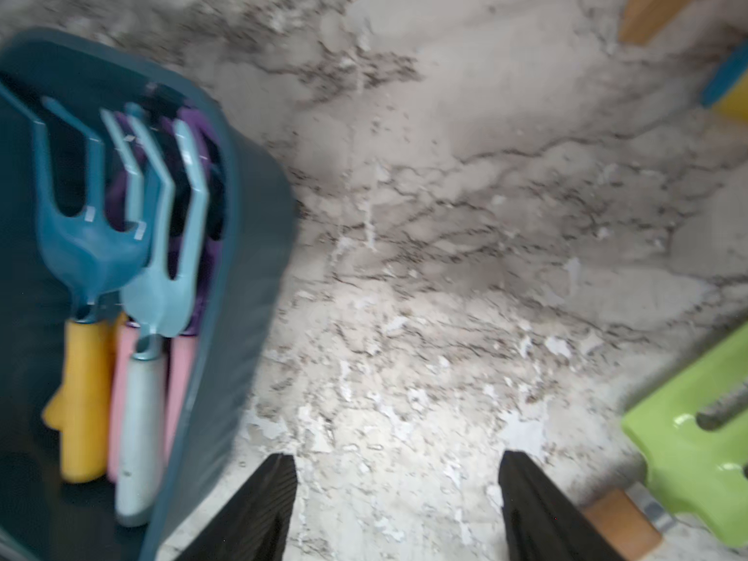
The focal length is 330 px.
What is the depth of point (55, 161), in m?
0.166
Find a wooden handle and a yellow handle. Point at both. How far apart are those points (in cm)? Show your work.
Wooden handle: pixel (613, 515), depth ≈ 14.6 cm
Yellow handle: pixel (76, 411), depth ≈ 19.0 cm
Offset across the image ≈ 28.5 cm
Depth offset = 19.0 − 14.6 = 4.4 cm
Straight-line distance = √(offset across the image² + depth offset²) = √(28.5² + 4.4²) = 28.8 cm
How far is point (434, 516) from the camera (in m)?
0.183
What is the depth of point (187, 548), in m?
0.063
